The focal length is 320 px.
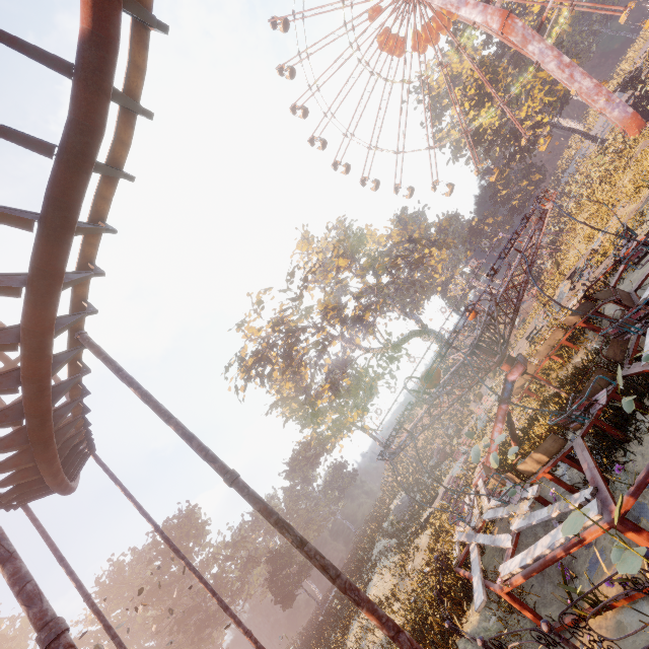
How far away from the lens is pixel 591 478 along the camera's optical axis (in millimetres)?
5914

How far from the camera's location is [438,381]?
7.71 m

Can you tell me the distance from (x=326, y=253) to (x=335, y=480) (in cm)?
4226

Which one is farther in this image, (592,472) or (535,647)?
(535,647)

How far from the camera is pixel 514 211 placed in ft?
177

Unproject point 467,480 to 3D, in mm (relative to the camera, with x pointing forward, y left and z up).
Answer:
(15836, -7002, -7596)

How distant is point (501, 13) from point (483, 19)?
5.46 ft

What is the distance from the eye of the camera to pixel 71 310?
572cm

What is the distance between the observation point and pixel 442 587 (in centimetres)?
998

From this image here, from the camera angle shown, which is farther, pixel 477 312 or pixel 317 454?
pixel 317 454

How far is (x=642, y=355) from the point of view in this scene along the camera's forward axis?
709 cm

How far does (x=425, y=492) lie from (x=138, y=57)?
95.8 ft

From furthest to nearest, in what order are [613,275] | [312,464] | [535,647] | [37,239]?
1. [312,464]
2. [613,275]
3. [535,647]
4. [37,239]

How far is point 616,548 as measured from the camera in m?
3.37

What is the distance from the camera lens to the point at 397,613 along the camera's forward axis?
43.9ft

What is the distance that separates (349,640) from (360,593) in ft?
56.4

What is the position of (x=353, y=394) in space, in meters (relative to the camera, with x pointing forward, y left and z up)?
(59.78, -5.32, -12.98)

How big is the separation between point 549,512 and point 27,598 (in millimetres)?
8002

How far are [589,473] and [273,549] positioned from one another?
4758 cm

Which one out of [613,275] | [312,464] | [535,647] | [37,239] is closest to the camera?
[37,239]

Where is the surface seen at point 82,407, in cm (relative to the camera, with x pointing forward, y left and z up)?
(755, 563, -192)

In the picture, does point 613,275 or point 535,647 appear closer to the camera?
point 535,647

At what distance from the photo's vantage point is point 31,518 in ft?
32.5
